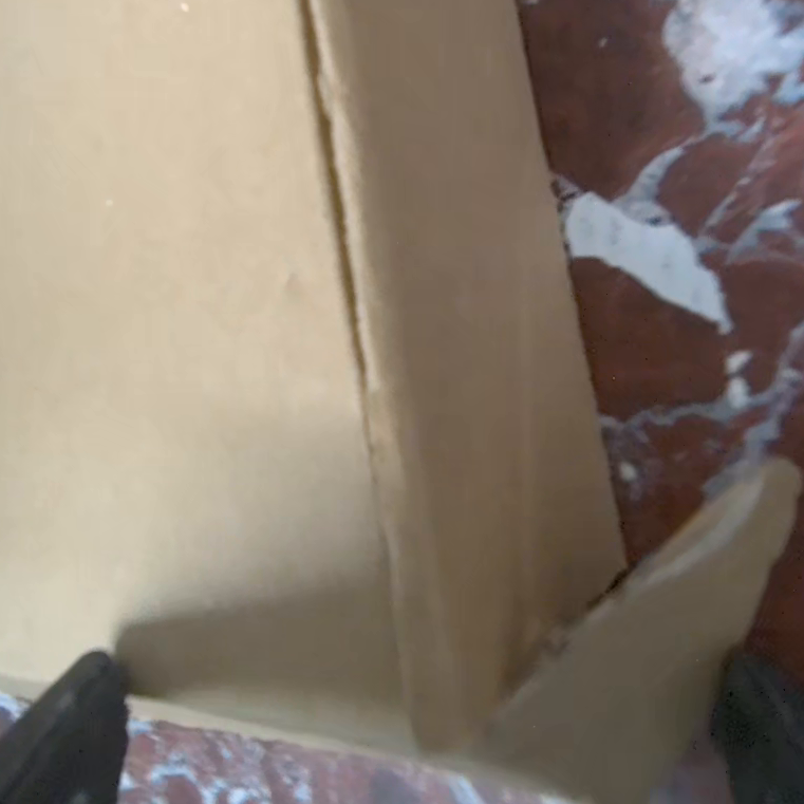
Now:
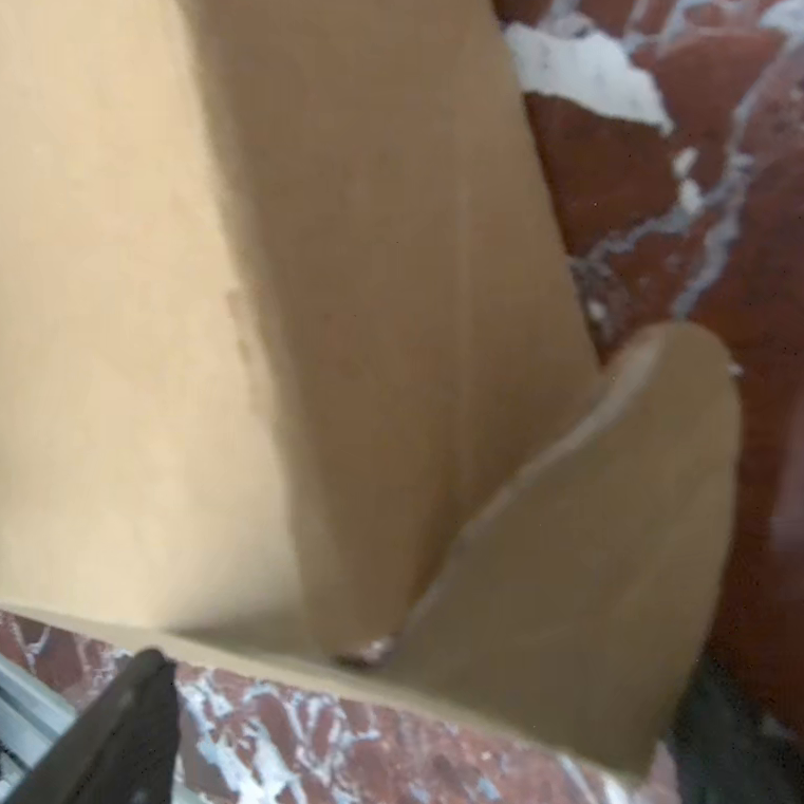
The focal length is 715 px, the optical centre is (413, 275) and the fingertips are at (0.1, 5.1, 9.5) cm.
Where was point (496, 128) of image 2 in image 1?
[549, 279]
